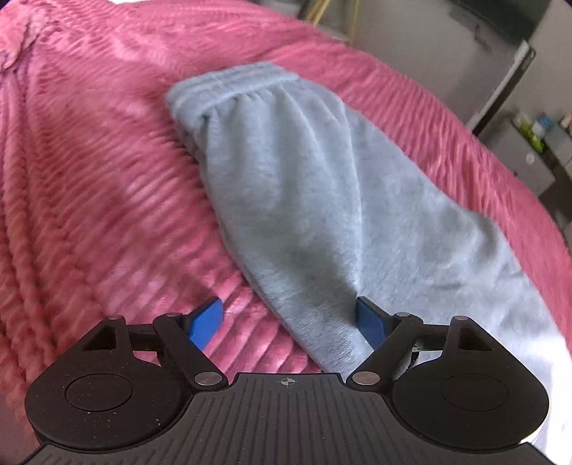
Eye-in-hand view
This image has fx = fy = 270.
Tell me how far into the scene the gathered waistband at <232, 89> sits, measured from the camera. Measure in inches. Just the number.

8.2

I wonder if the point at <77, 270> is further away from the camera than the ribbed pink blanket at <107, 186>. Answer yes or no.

no

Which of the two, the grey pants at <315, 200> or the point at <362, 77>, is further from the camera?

point at <362, 77>

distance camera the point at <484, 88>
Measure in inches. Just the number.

49.0

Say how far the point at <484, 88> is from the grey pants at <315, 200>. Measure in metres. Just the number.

1.952

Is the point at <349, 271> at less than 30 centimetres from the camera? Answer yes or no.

yes

